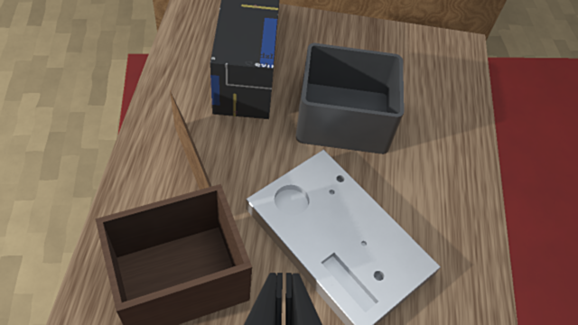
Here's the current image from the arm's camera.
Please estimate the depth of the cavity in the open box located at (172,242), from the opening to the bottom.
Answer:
6.2 cm
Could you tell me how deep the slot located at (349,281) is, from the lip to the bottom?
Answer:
0.8 cm
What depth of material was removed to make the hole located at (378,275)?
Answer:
1.3 cm
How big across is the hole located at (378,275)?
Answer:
0.9 cm
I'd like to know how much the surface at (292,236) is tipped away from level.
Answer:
0°
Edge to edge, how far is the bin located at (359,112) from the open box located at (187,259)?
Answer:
11.7 cm
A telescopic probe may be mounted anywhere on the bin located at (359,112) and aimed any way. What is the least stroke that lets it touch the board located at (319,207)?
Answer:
1.6 cm
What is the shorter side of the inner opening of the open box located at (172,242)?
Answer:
6.5 cm
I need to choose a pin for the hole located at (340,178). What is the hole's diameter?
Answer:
0.8 cm
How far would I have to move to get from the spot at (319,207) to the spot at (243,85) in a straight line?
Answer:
13.5 cm
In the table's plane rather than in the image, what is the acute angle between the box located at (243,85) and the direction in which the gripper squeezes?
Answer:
88°
